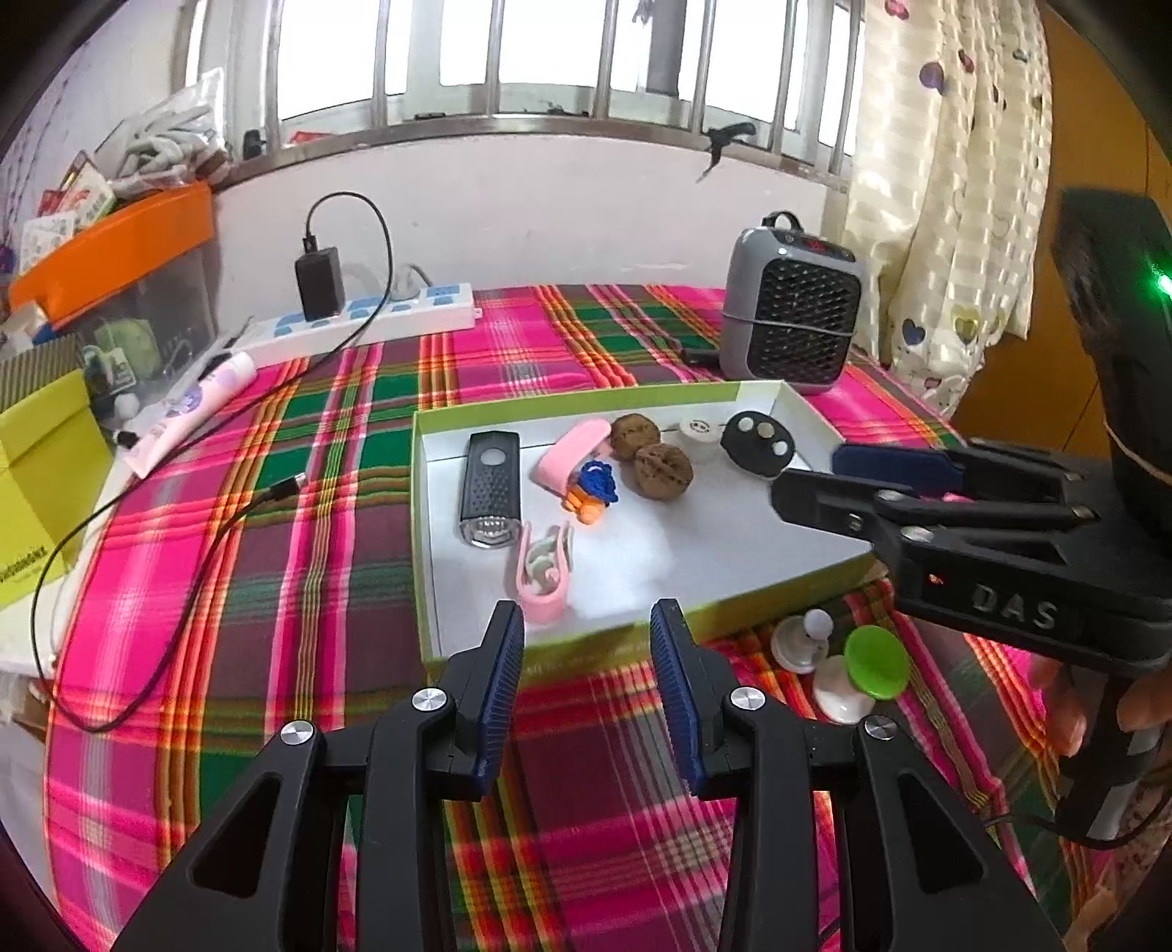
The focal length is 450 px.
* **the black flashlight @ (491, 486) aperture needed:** 2.7 cm
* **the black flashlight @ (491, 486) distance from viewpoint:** 20.3 cm
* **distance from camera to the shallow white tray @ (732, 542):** 21.9 cm
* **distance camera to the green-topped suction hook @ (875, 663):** 14.0 cm
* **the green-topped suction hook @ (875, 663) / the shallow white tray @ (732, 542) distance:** 9.7 cm
